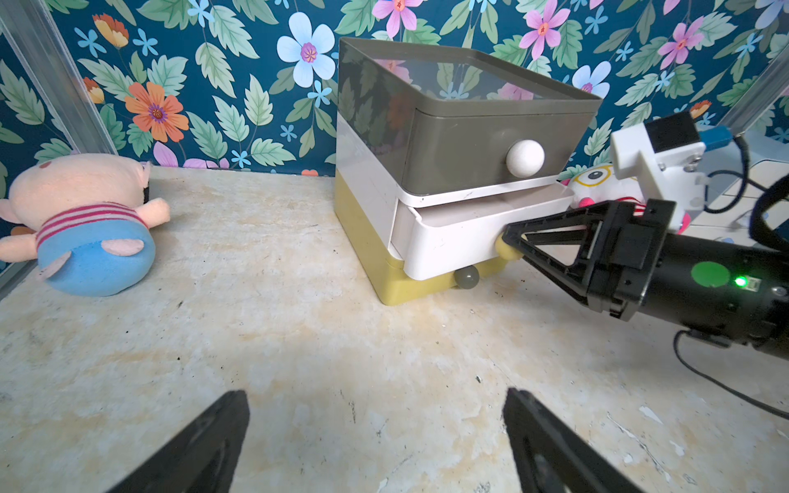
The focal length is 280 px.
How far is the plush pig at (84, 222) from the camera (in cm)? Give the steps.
Actual span: about 14.7 cm
Edges: (84, 154), (84, 295)
Span in the image = 295 - 154 = 141 px
Depth = focal length * actual span / span in the image = 280 * 14.7 / 141 = 29.2 cm
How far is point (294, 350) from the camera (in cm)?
27.7
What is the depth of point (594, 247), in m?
0.193
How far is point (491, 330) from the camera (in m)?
0.328
